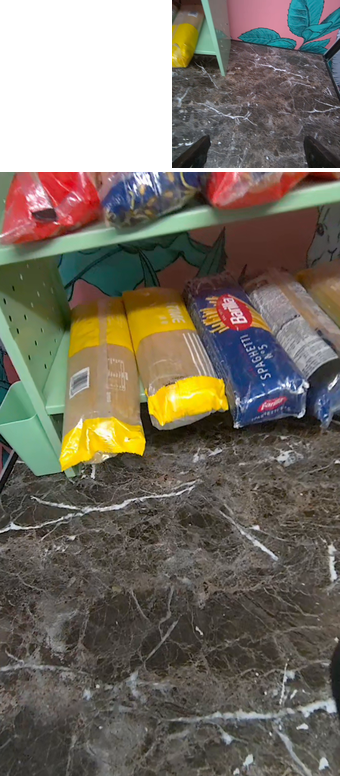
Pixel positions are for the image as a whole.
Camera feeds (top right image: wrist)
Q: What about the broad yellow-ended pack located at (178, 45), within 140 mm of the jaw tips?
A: no
